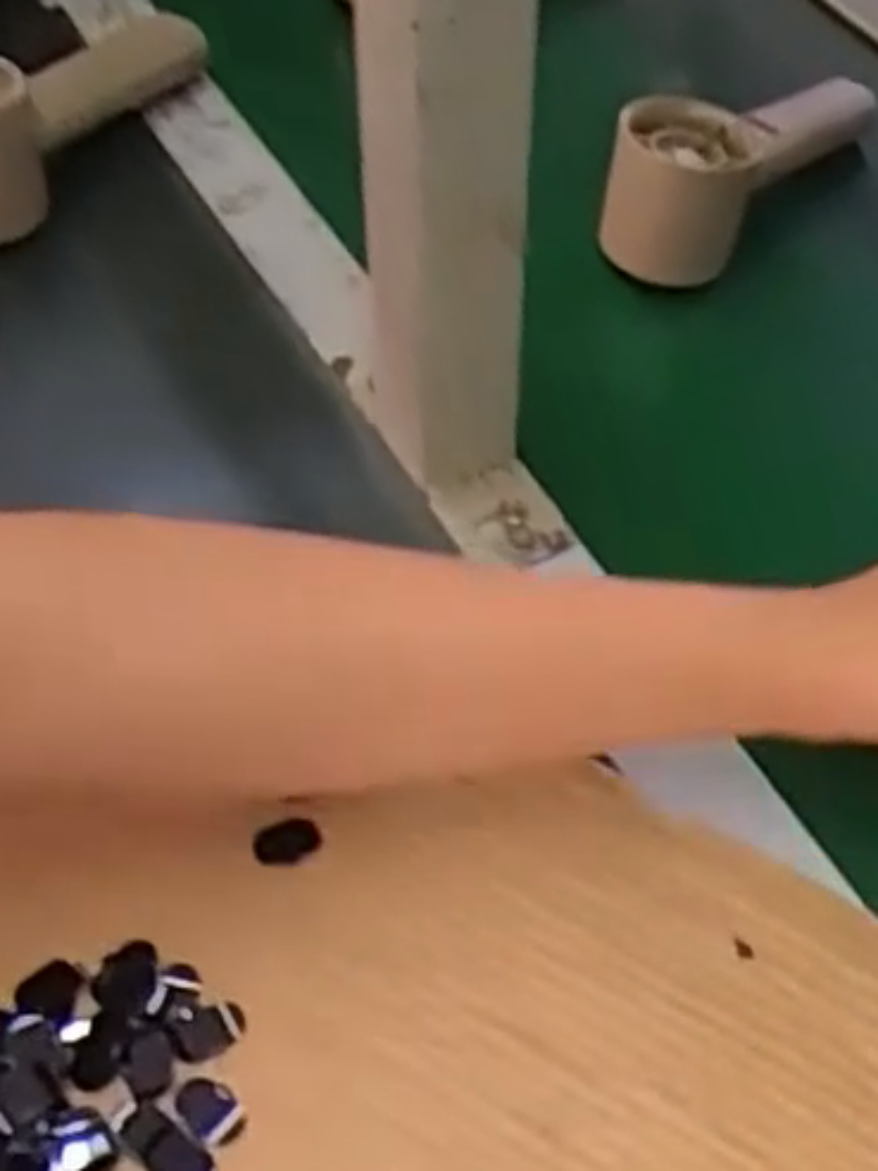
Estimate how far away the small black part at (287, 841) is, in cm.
45.7
